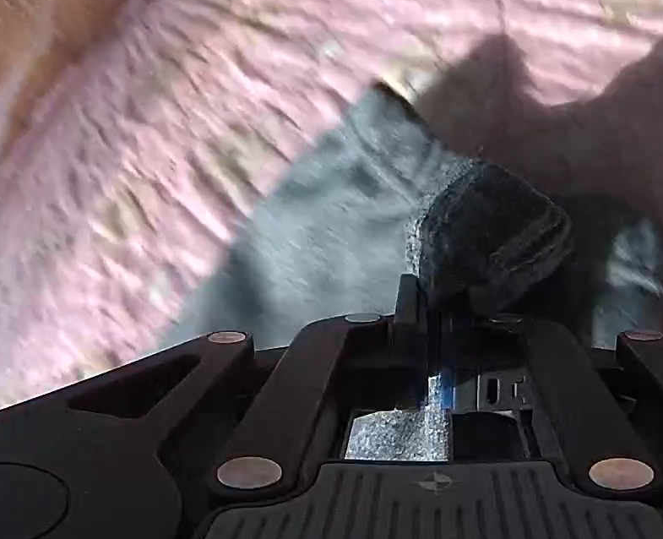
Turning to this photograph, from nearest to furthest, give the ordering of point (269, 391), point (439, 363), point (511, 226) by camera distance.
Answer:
point (269, 391) < point (439, 363) < point (511, 226)

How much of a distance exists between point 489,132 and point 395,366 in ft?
0.605

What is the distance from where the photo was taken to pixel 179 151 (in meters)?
0.418

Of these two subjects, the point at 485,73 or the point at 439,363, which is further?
the point at 485,73

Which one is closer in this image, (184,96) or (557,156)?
(557,156)

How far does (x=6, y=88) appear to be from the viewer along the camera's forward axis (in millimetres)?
560

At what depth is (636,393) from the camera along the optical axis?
0.078 metres

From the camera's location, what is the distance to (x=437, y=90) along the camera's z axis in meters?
0.288

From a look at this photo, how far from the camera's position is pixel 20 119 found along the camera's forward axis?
23.21 inches

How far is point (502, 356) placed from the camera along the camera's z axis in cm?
9.8

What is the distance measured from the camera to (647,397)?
0.246 feet

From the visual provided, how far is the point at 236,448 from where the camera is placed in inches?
2.71

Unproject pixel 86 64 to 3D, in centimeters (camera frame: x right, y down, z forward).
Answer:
(-26.6, -20.2, 60.9)

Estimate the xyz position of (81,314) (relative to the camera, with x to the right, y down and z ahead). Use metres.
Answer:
(-0.174, 0.036, 0.416)

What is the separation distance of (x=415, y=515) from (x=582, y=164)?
7.77 inches

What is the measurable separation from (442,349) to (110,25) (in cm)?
62.4

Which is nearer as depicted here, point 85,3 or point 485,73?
point 485,73

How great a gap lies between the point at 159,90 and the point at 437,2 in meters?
0.258

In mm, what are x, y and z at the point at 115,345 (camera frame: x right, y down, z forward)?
(-134, 50, 373)

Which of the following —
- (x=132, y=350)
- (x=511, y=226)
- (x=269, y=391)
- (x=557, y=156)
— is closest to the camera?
(x=269, y=391)

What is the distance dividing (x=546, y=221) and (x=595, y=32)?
14.3 cm

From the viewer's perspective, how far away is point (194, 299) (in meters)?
0.334

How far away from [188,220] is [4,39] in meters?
0.359
